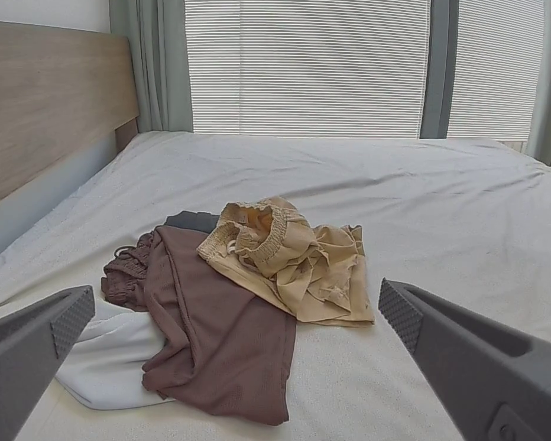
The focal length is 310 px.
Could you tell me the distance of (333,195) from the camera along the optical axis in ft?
2.908

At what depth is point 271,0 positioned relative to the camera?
1.231 metres

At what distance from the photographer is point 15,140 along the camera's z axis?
20.93 inches

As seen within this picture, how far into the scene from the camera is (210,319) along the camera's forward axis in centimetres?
42.7

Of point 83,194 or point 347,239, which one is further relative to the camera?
point 83,194

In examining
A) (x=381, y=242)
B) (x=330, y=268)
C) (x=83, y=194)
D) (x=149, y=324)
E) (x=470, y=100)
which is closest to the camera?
(x=149, y=324)

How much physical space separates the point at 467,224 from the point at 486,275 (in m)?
0.211

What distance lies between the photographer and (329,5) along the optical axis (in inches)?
50.10

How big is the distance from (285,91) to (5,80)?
1.257 m

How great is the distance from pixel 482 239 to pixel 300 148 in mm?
797

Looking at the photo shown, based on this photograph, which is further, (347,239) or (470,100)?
(470,100)

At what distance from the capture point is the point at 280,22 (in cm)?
129.3

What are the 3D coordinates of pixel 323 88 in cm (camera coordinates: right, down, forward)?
(26.2, -66.9, 148.3)

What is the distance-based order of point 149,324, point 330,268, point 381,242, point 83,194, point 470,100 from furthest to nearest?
point 470,100 → point 83,194 → point 381,242 → point 330,268 → point 149,324

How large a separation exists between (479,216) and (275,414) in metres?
0.753

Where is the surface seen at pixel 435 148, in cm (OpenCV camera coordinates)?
(76.1, -30.1, 135.0)

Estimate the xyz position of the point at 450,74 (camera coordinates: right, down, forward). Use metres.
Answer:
(0.961, -0.707, 1.398)

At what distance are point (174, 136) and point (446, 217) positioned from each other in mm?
1122

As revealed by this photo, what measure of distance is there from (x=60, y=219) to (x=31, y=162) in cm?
16.3

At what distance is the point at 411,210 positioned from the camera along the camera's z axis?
0.830 m

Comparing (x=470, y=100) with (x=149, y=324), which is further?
(x=470, y=100)

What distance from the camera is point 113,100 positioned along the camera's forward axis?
3.406 feet

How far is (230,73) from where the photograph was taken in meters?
1.385
